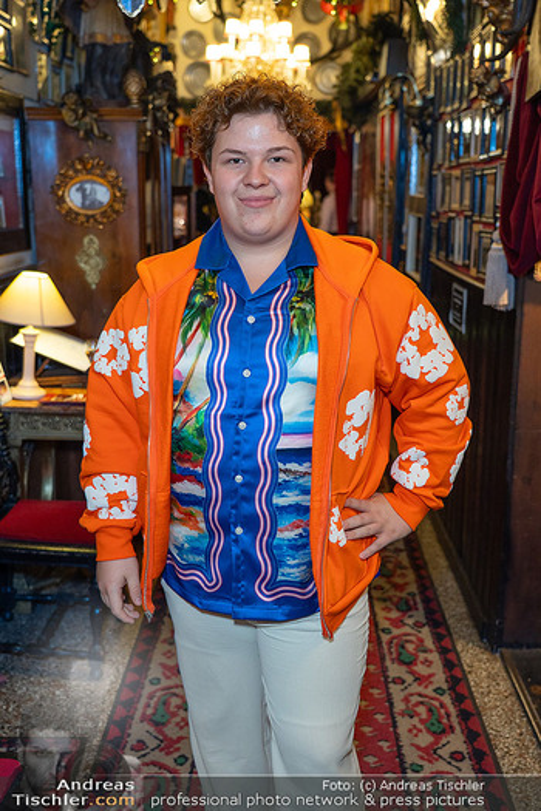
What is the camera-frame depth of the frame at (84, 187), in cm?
396.9
